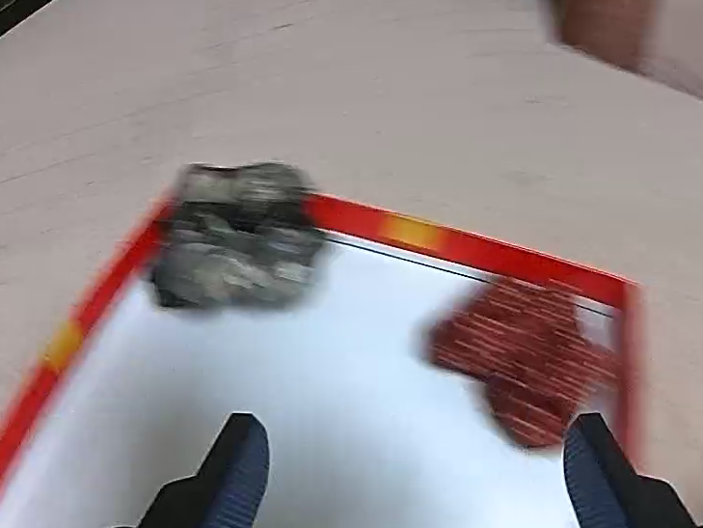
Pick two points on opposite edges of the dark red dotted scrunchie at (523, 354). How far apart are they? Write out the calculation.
Real span ≈ 6.7 cm
Edge pixels: (483, 399), (578, 301)
Apparent span = √((578 − 483)² + (399 − 301)²) = 136 px
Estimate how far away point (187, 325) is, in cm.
28.5
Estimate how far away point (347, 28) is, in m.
0.506
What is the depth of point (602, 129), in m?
0.461
